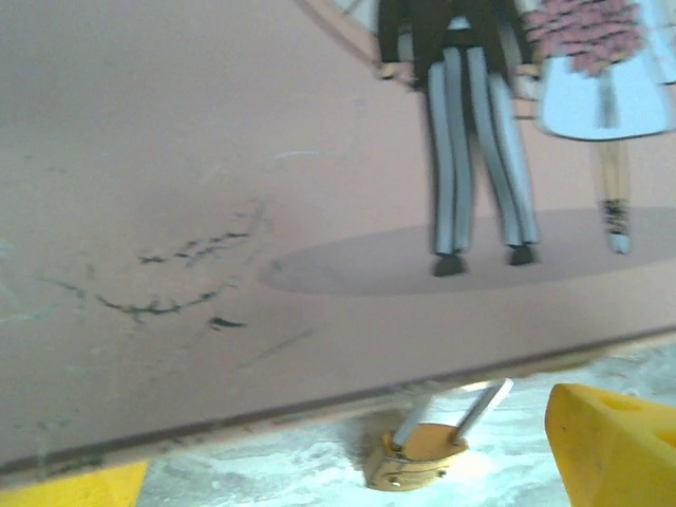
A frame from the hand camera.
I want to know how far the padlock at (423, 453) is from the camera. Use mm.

133 mm.

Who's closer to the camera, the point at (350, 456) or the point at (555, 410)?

The point at (555, 410).

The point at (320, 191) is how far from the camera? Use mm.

61 mm.

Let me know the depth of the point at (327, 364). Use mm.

61 mm.

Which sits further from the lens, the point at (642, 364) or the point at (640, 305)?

The point at (642, 364).

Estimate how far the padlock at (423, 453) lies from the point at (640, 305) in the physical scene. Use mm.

82 mm.

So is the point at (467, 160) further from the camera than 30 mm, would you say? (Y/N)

Y.

